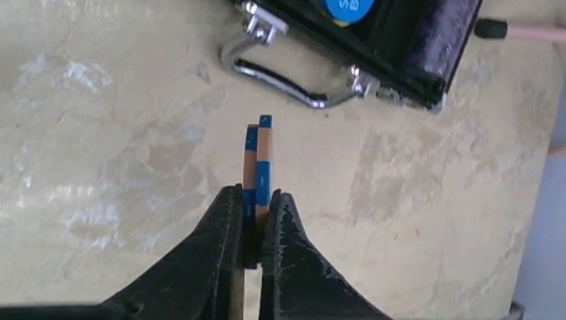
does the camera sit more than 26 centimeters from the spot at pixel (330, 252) yes
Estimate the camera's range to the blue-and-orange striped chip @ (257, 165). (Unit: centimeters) 13 centimeters
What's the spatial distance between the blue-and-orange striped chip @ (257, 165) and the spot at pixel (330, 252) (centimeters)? 32 centimeters
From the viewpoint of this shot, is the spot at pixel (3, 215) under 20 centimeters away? no
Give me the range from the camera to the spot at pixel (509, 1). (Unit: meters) 0.52 meters
